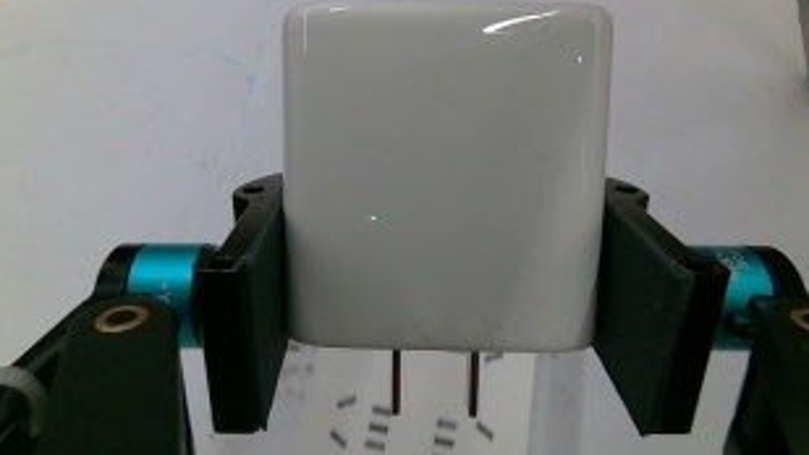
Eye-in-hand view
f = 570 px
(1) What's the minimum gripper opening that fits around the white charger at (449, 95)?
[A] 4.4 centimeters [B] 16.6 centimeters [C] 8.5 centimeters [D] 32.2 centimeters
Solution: [A]
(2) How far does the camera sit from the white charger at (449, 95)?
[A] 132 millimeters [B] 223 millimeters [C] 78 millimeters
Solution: [C]
